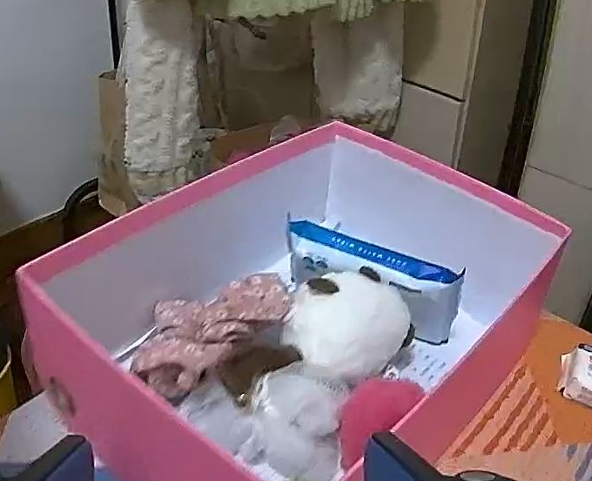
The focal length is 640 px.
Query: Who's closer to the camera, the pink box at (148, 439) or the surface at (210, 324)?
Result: pink box at (148, 439)
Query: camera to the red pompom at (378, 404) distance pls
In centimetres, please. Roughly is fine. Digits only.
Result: 35
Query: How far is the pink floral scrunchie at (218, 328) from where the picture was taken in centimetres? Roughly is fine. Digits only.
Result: 38
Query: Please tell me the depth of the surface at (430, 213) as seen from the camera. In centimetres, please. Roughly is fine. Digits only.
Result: 49
